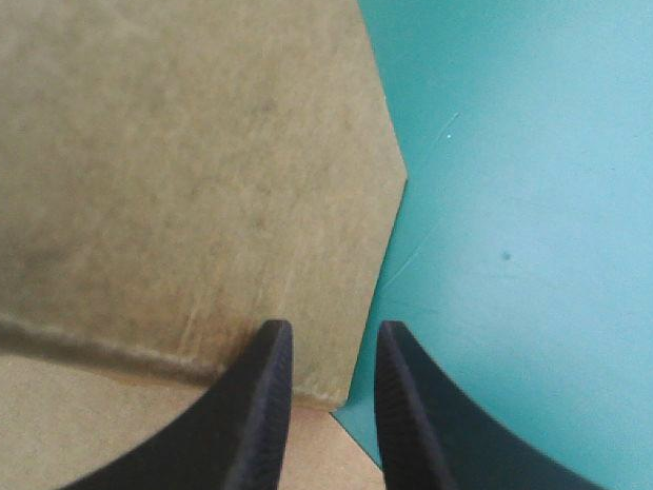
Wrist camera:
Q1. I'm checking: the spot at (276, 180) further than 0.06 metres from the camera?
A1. yes

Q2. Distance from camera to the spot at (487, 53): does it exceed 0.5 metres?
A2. no

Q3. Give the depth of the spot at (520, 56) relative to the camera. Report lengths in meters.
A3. 0.23 metres or so.

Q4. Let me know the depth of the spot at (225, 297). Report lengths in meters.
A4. Roughly 0.11 metres from the viewpoint.

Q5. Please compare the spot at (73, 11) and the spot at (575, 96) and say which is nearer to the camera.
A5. The spot at (73, 11) is closer to the camera.

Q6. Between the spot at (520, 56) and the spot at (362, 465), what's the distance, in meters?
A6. About 0.18 metres apart.

